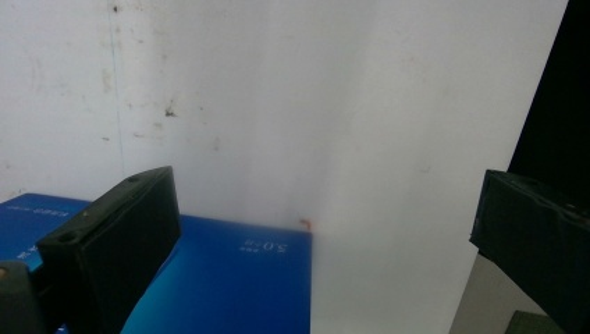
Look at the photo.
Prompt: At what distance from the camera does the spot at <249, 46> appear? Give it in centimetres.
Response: 20.5 cm

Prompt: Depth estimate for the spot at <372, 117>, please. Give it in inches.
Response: 8.5 in

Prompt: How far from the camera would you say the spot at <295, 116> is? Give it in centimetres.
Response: 21.8 cm

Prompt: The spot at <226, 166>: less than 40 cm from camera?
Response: yes

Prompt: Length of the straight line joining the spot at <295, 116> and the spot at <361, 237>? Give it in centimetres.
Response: 11.2 cm

